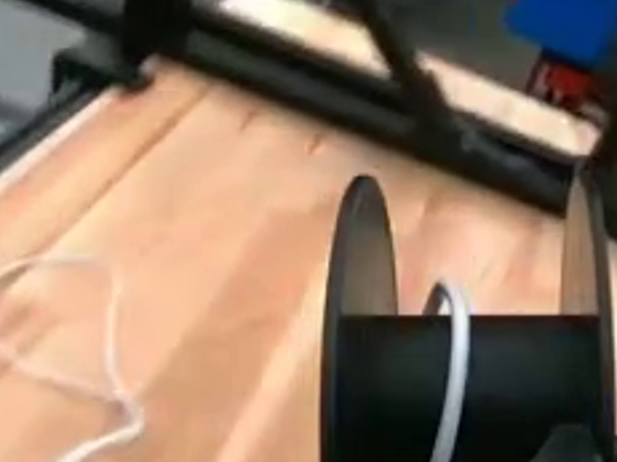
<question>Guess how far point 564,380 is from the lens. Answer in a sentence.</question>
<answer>Measured from the camera, point 564,380 is 11.3 centimeters away.</answer>
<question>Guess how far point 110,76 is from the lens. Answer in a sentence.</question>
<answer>Measured from the camera, point 110,76 is 64.5 centimeters away.</answer>
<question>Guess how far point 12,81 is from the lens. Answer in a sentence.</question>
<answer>Measured from the camera, point 12,81 is 198.7 centimeters away.</answer>
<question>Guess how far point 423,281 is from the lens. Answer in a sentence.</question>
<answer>Measured from the camera, point 423,281 is 55.3 centimeters away.</answer>
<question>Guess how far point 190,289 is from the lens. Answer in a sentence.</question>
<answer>Measured from the camera, point 190,289 is 50.2 centimeters away.</answer>
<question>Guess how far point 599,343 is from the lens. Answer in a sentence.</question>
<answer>Measured from the camera, point 599,343 is 10.8 centimeters away.</answer>
